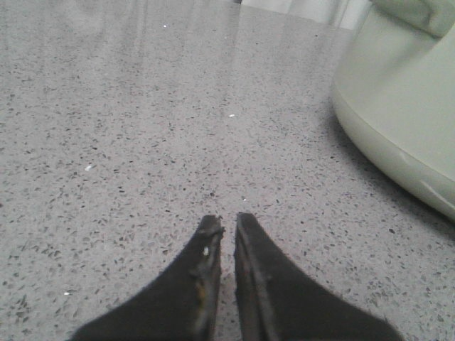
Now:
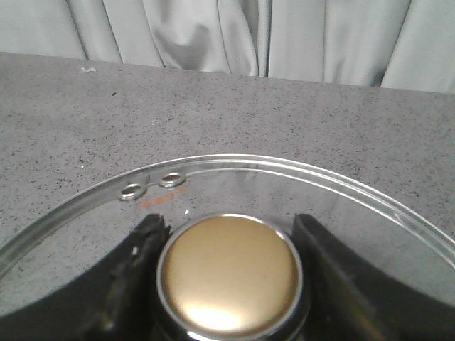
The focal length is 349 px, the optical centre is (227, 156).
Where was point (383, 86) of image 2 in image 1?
[243, 3]
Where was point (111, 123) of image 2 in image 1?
out of view
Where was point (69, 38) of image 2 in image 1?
out of view
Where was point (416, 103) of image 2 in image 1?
[266, 13]
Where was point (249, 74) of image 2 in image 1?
out of view
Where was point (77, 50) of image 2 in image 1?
out of view
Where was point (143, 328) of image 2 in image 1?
on the gripper
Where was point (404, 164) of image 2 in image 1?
[250, 33]
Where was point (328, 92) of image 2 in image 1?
out of view
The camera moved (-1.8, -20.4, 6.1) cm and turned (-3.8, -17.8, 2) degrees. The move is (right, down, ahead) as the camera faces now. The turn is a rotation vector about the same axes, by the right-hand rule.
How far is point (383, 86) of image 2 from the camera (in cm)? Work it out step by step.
Match in image 1: (243, 3)
Lens distortion: small
Corrected for the turn = (243, 3) rotated by (3.8, 17.8, -2) degrees = (353, -39)
Parallax in y = -39 - 86 = -125 px
Pixels from centre = -39 - 156 = -195 px
Depth = (focal length × move down - pixels from centre × move ahead) / parallax = (349 × (-20.4) - (-195) × 6.1) / (-125) = (-7119.6 - (-1189.5)) / (-125) = -5930.1 / (-125) = 47.4 cm
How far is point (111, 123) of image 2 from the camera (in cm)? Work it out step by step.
Match in image 1: out of view, so can't triangulate
Estimated depth ≈ 42.7 cm
